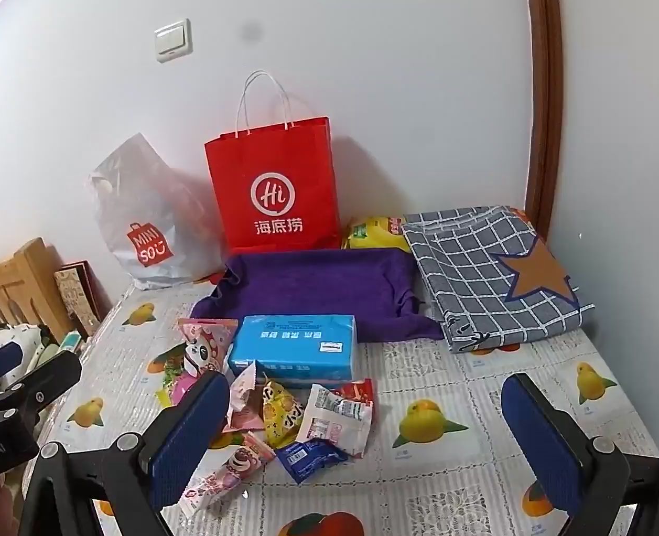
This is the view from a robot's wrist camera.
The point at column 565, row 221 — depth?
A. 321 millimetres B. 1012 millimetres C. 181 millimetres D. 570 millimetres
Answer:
D. 570 millimetres
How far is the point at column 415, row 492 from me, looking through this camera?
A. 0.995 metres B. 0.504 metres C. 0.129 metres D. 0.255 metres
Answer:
D. 0.255 metres
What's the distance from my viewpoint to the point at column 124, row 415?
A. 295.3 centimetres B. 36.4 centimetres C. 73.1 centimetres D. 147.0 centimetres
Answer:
B. 36.4 centimetres
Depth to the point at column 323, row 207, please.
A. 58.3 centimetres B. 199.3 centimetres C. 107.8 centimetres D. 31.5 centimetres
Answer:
A. 58.3 centimetres
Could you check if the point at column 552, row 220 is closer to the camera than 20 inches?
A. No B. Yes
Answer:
A. No
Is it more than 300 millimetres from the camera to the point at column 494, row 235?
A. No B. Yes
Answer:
B. Yes
